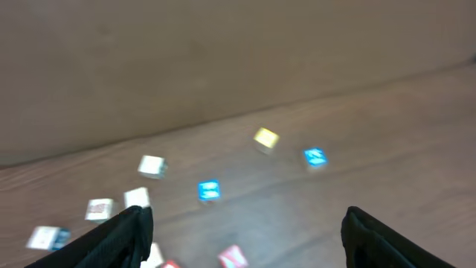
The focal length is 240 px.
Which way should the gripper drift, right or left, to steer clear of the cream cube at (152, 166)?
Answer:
right
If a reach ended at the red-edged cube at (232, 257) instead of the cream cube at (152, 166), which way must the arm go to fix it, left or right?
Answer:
left
